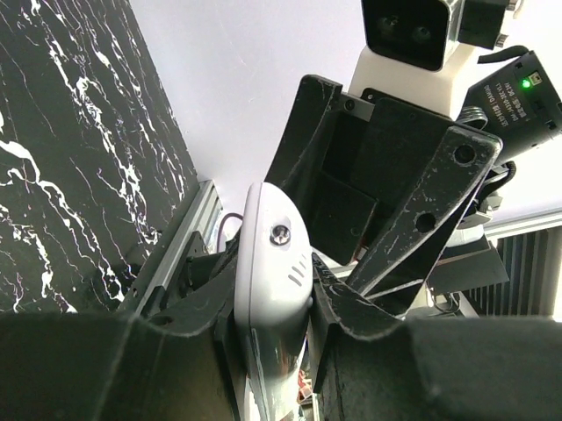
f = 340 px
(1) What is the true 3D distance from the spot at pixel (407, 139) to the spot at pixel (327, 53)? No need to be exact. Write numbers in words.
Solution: Fifty-six centimetres.
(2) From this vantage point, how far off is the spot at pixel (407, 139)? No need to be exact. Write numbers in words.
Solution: Seventeen centimetres.
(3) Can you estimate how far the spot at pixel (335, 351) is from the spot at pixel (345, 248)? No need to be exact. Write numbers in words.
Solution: Fourteen centimetres.
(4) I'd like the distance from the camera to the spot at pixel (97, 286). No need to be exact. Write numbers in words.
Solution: Thirty-three centimetres.
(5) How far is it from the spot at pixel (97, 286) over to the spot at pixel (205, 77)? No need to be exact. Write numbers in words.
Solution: Forty-nine centimetres.
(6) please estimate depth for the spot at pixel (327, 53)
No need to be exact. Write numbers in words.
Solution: Sixty-six centimetres.
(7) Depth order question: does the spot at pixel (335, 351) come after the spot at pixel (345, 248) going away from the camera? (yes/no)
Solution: No.
